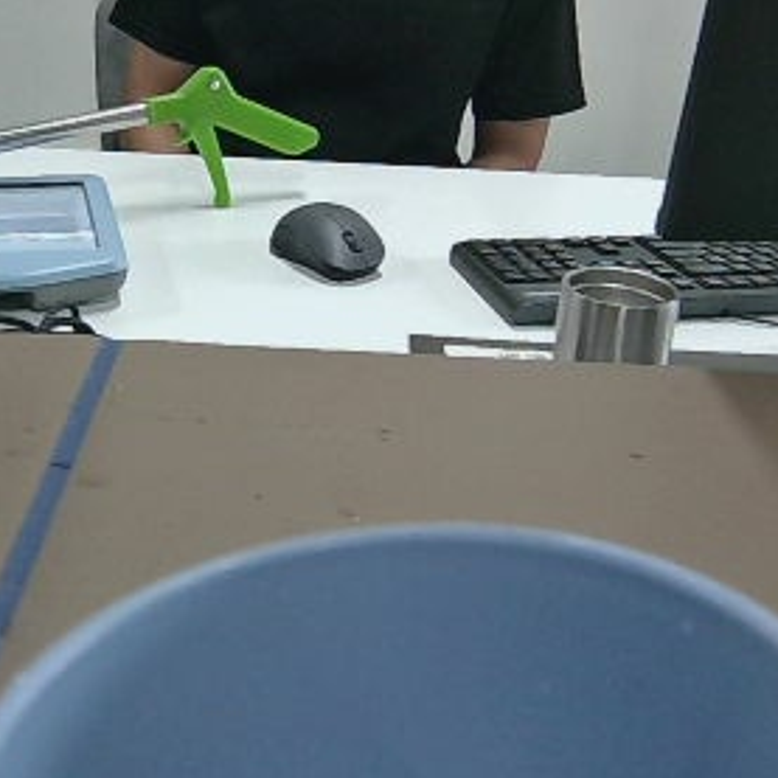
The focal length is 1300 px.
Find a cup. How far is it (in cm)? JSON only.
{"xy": [619, 310], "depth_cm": 62.5}
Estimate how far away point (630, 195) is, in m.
1.226
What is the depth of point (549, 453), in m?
0.519
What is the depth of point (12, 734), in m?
0.195
